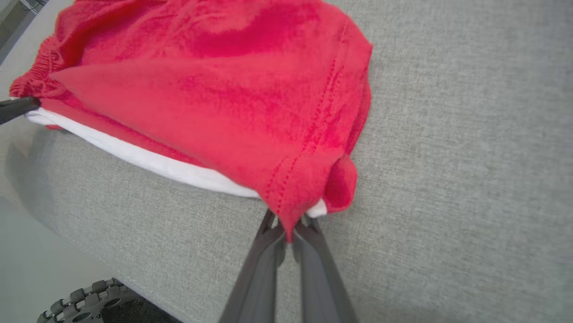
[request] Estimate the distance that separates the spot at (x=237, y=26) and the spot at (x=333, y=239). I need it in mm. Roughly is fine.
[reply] 137
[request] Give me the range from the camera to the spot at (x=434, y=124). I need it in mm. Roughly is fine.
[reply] 108
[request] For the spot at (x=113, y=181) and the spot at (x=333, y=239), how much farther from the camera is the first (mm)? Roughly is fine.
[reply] 59
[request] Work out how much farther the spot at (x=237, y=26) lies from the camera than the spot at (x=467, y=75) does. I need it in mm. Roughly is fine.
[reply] 28
